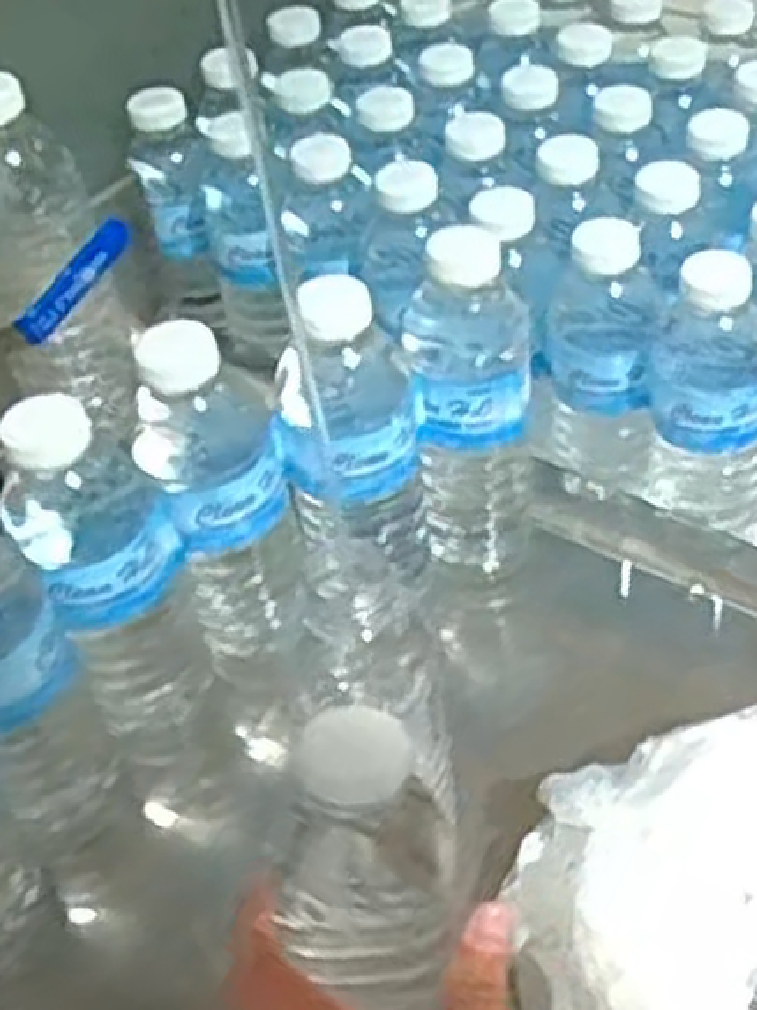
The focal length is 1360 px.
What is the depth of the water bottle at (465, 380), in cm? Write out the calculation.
Edge pixels: (465, 225), (465, 571)
Physical size ≈ 15.9 cm
Size in pixels = 571 - 225 = 346 px
Depth = focal length × physical size / size in pixels = 1360 × 15.9 / 346 = 62.5 cm
